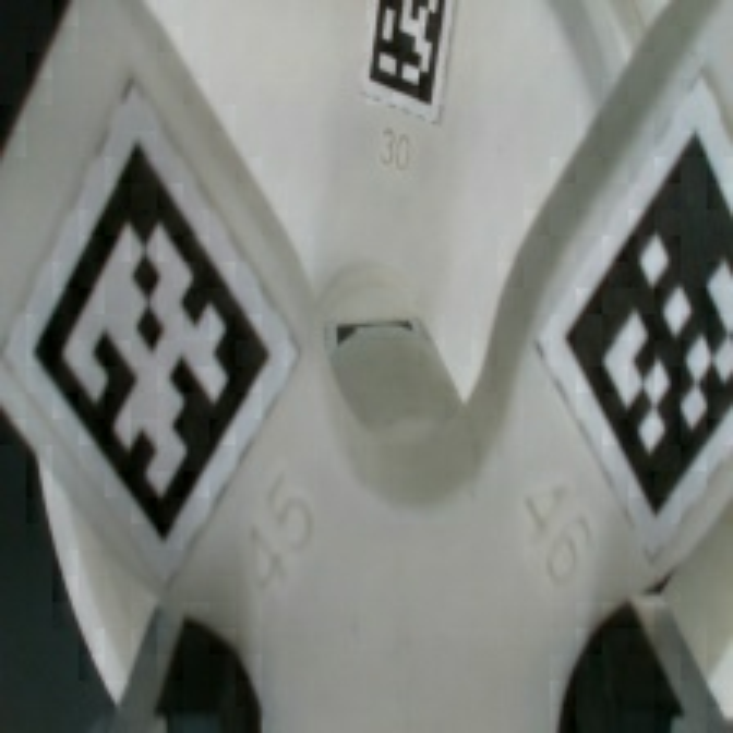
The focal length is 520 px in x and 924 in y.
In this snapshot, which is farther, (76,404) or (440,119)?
(440,119)

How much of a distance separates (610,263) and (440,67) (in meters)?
0.124

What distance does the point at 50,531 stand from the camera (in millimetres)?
177

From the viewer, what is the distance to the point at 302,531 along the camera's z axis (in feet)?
0.183

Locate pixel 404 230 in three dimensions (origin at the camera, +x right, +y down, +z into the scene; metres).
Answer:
(0.009, -0.020, 0.139)

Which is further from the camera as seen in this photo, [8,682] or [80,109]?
[8,682]

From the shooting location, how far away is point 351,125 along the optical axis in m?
0.151

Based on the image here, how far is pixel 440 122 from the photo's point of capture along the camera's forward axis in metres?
0.168

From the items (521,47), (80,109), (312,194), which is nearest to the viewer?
(80,109)

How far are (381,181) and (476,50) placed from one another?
49 millimetres

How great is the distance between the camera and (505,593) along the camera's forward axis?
58 millimetres

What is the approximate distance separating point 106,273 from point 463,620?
0.139ft

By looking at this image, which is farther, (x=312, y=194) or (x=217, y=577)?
(x=312, y=194)

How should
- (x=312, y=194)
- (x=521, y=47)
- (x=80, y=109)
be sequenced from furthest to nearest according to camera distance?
(x=521, y=47), (x=312, y=194), (x=80, y=109)

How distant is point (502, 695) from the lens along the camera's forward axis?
6.1cm

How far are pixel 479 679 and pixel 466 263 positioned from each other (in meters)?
0.099

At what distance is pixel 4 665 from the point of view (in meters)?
0.183

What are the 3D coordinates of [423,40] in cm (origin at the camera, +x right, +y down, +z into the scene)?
(1.6, -5.7, 16.3)

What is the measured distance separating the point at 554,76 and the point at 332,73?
72 millimetres

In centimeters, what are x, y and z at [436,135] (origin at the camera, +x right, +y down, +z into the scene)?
(2.1, -4.1, 16.8)

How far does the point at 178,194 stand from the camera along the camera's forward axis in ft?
0.155

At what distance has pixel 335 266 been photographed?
0.460 feet

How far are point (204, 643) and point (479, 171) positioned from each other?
0.136 metres
